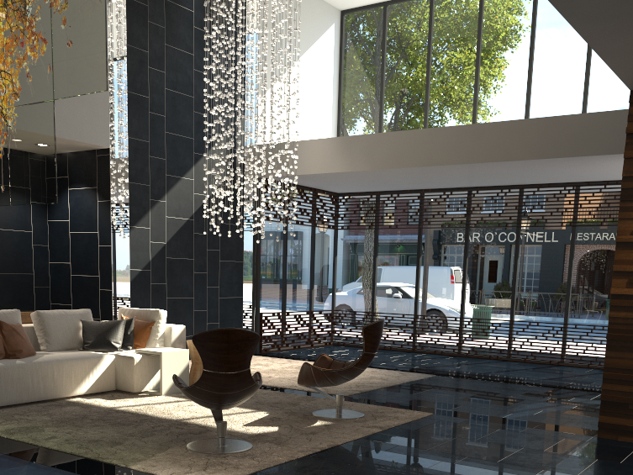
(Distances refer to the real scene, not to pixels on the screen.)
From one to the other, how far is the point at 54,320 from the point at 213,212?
291 cm

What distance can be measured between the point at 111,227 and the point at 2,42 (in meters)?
5.03

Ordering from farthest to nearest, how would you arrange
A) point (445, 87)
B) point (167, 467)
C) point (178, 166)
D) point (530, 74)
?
1. point (445, 87)
2. point (530, 74)
3. point (178, 166)
4. point (167, 467)

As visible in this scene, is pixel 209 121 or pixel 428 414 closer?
pixel 428 414

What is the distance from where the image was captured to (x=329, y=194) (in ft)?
44.4

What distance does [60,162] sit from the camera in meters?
10.1

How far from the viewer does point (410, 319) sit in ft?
42.2

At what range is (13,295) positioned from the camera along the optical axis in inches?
383

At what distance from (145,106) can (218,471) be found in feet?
21.7

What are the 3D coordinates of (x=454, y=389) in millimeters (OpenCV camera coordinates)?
(1645, 1786, 8464)

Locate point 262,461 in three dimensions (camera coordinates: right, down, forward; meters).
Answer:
(-0.37, 1.53, 4.80)

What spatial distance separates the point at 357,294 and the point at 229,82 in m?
4.86

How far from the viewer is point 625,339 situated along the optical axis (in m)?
5.91

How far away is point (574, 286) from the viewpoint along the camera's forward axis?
11332 millimetres

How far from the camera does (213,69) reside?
403 inches

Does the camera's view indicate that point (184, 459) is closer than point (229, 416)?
Yes

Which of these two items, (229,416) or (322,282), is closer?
(229,416)

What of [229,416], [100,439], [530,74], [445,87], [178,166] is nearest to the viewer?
[100,439]

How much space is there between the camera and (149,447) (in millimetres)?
5124

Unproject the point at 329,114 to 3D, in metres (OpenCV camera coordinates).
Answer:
(0.24, -2.12, 13.76)

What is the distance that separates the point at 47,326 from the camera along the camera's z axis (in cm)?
757

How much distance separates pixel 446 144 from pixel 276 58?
3.65 metres

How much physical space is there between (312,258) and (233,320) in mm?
2336
